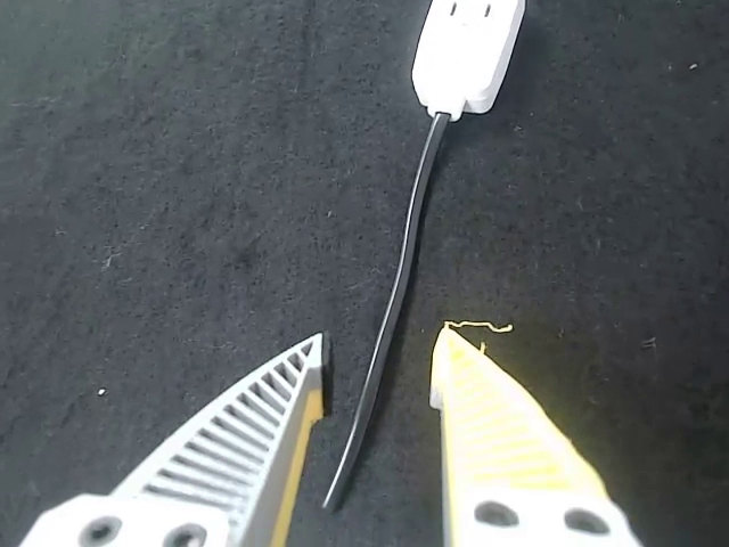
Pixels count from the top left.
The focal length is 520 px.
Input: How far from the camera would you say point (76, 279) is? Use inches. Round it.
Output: 8 inches
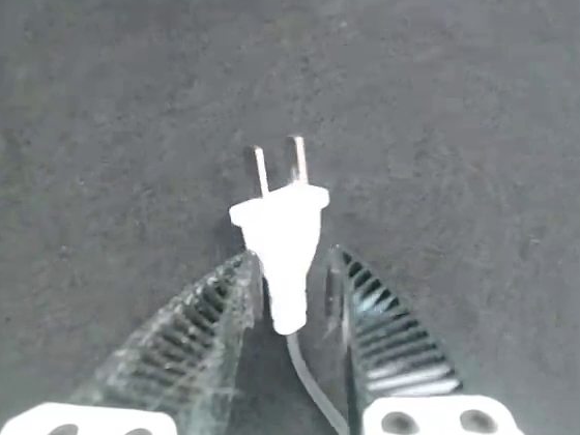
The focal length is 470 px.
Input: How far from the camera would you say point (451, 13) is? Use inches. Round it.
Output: 5 inches
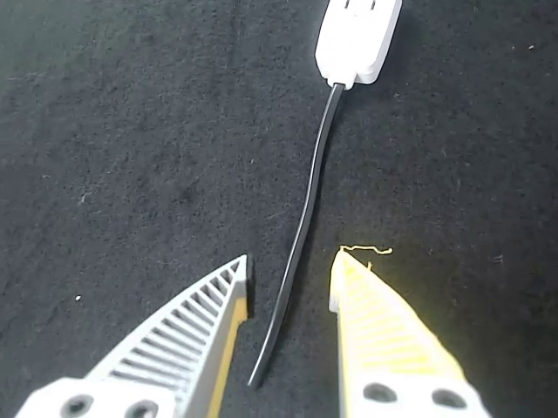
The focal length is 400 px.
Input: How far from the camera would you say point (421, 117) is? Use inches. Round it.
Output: 7 inches
